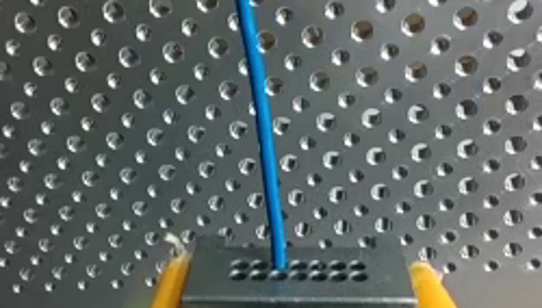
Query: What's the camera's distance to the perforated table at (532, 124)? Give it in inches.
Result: 10.9 in
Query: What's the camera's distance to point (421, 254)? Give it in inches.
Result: 12.8 in
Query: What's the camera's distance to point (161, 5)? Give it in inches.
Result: 10.7 in
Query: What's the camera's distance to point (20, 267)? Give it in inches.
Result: 14.4 in
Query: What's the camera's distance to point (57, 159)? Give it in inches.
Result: 12.6 in
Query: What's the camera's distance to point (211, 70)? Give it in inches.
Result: 11.2 in
